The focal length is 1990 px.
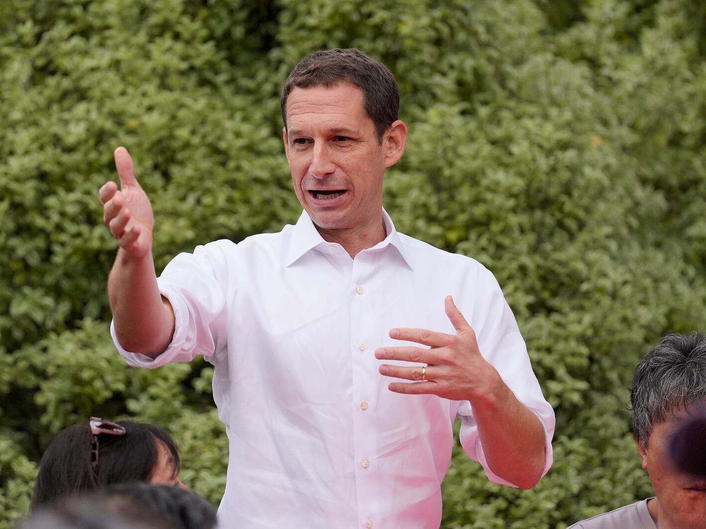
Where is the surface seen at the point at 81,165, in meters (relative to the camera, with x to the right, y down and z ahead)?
(-1.32, -0.48, 9.62)

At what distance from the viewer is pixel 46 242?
970 cm

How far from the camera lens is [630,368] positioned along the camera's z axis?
9799 millimetres

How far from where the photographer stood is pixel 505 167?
1005 cm

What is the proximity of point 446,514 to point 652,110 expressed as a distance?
4125 millimetres

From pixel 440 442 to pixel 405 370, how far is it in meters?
0.94

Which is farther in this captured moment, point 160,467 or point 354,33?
point 354,33

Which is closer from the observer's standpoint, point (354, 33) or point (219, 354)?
point (219, 354)

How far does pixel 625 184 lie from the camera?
11.1 meters

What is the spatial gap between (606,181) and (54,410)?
2980 millimetres

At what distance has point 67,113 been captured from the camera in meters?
9.75

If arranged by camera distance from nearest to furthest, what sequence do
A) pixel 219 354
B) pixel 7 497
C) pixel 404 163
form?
pixel 219 354 → pixel 7 497 → pixel 404 163

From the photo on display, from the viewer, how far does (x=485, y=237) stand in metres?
9.65

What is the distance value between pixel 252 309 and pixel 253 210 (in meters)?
4.52

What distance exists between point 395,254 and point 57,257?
378cm

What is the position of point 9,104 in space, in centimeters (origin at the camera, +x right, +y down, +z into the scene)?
(-170, -79, 980)

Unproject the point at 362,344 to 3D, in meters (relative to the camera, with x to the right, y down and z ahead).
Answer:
(0.03, 0.22, 5.49)

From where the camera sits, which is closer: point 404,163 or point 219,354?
point 219,354

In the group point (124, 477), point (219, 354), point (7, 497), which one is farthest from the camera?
point (7, 497)

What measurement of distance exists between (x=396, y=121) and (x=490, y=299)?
0.65 m

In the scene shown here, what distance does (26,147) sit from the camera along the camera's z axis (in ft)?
30.9

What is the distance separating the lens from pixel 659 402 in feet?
18.8

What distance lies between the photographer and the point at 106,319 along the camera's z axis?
32.4 feet
